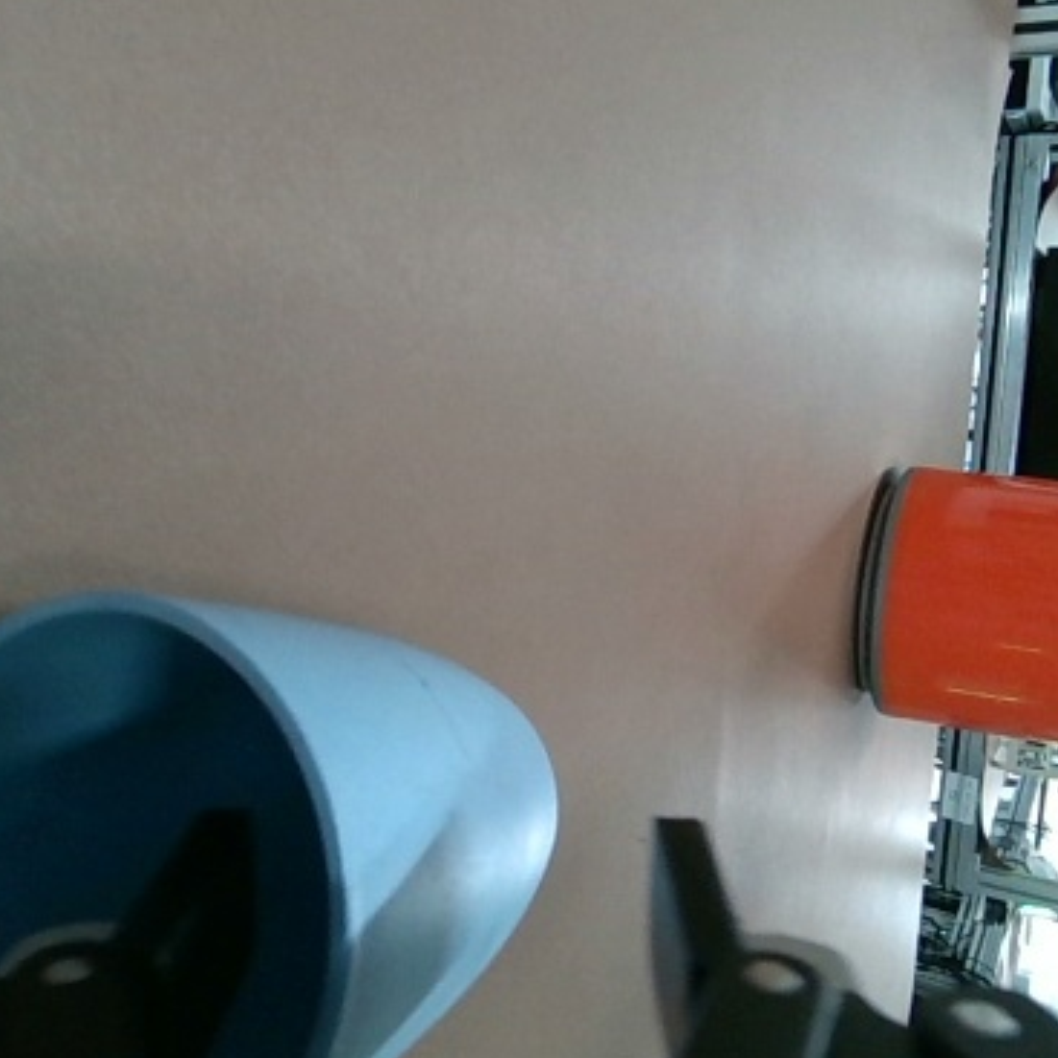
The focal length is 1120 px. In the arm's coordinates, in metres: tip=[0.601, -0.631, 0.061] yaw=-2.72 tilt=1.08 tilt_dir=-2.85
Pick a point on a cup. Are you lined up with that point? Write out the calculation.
Cup: pixel (430, 768)
Spot straight below the gripper: (452, 910)
Error right in the picture ≈ -0.001 m
Error up in the picture ≈ 0.022 m
Picture right, in the arm's axes = (cos(yaw), sin(yaw)) = (cos(-2.72), sin(-2.72)) = (-0.912, -0.409)
Picture up, in the arm's axes = (-sin(yaw), cos(yaw)) = (0.409, -0.912)
Move = error right × picture right + error up × picture up = -0.001 × (-0.912, -0.409) + 0.022 × (0.409, -0.912) = (0.010, -0.020) m
Goal = tip + move = (0.601, -0.631) + (0.010, -0.020) = (0.611, -0.651) m
Distance to move = √(0.010² + (-0.020)²) = 0.022 m
Lined up (within 0.02 m)? 0.022 ≥ 0.02, so no
